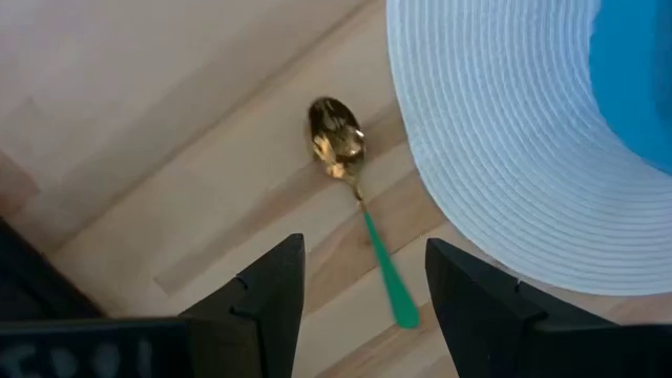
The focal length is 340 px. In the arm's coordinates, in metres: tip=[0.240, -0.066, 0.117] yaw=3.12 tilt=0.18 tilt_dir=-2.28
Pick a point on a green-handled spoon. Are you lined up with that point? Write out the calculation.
Green-handled spoon: at (357, 195)
Spot straight below the gripper: (335, 185)
Error right in the picture ≈ 0.014 m
Error up in the picture ≈ -0.008 m
Picture right, in the arm's axes = (cos(yaw), sin(yaw)) = (cos(3.12), sin(3.12)) = (-1.000, 0.022)
Picture up, in the arm's axes = (-sin(yaw), cos(yaw)) = (-0.022, -1.000)
Move = error right × picture right + error up × picture up = 0.014 × (-1.000, 0.022) + (-0.008) × (-0.022, -1.000) = (-0.014, 0.008) m
New position = tip + move = (0.240, -0.066) + (-0.014, 0.008) = (0.226, -0.058) m
Length of the move = √((-0.014)² + 0.008²) = 0.016 m
Lined up (within 0.02 m)? 0.016 < 0.02, so yes
